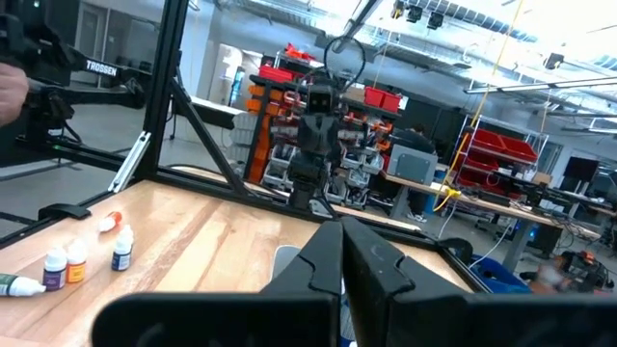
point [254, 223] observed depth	0.64m
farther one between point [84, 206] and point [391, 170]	Point [391, 170]
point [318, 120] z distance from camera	0.55m
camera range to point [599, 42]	3.74m
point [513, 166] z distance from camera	3.60m
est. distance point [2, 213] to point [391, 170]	2.45m
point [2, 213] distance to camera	1.76m
